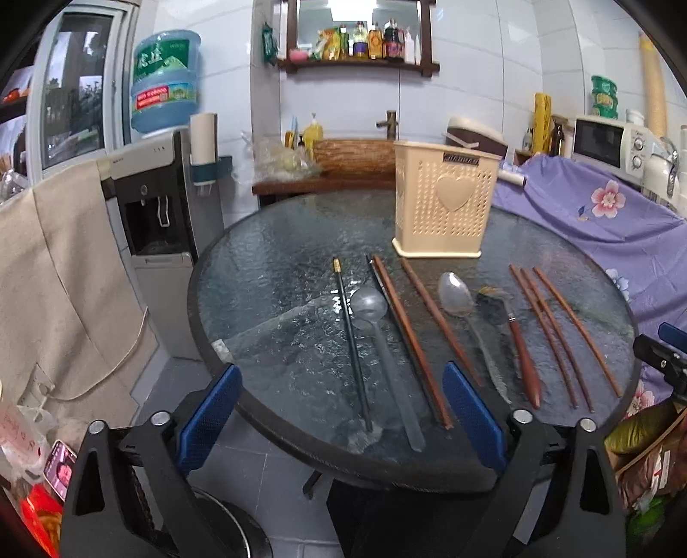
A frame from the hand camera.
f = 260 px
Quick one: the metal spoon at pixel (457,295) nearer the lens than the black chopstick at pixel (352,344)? Nope
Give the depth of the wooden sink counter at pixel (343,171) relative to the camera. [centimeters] 89.9 centimeters
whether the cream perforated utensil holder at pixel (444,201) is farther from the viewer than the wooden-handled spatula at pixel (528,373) Yep
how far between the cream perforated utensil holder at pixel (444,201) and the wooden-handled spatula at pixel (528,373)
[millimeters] 236 millimeters
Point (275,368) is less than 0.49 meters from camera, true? Yep
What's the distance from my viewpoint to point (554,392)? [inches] 6.2 inches
